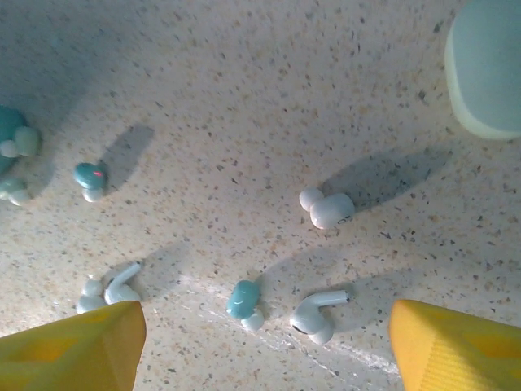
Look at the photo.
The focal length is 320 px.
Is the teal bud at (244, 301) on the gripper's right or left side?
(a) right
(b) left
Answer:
b
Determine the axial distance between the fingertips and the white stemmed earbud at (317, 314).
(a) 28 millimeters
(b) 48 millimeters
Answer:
b
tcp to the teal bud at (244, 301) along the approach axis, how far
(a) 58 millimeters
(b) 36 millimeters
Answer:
a
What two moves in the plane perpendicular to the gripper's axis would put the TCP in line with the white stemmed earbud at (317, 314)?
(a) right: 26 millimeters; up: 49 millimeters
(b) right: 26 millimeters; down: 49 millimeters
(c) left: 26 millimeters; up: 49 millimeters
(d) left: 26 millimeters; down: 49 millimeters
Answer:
b
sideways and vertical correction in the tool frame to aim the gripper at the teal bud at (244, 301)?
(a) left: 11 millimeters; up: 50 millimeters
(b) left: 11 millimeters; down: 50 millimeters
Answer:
b
